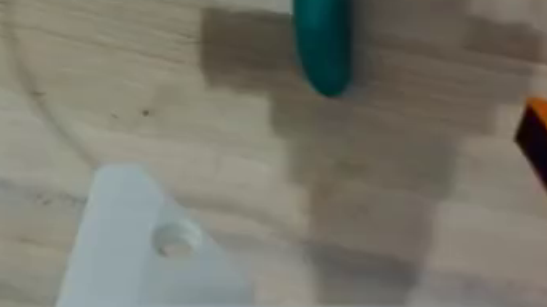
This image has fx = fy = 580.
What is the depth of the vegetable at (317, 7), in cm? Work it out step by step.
True size: about 3.2 cm
Opposite edges: (291, 7), (352, 7)
Apparent size = 352 - 291 = 61 px
Depth = focal length * true size / apparent size = 580 * 3.2 / 61 = 30.4 cm
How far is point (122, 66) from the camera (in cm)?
35.1
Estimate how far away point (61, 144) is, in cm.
36.7
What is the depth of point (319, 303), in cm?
38.0
